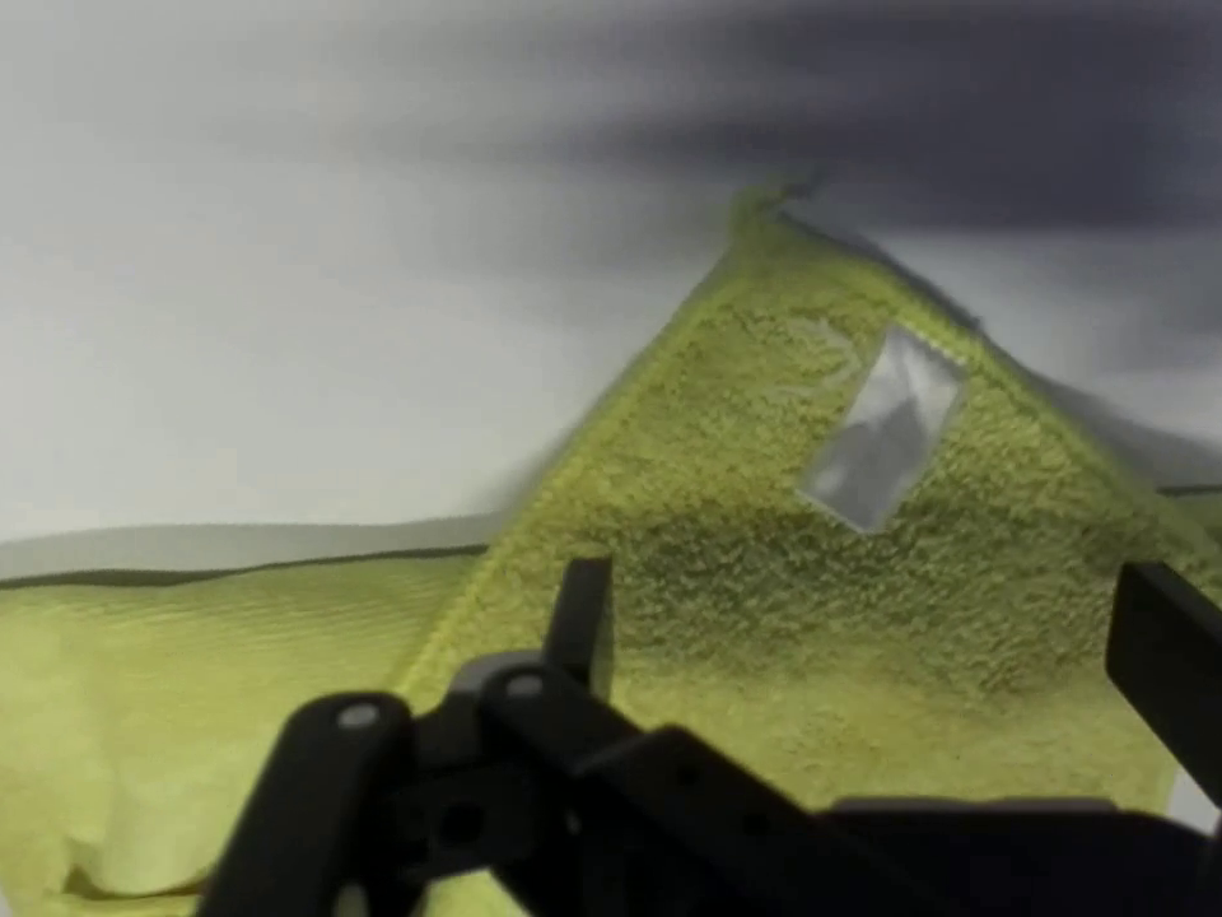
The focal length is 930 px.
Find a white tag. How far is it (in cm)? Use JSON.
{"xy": [885, 428], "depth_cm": 18.3}
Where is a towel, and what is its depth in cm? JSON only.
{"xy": [749, 395], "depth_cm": 18.2}
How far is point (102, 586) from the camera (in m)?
0.21
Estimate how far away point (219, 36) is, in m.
0.16
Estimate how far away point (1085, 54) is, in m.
0.15
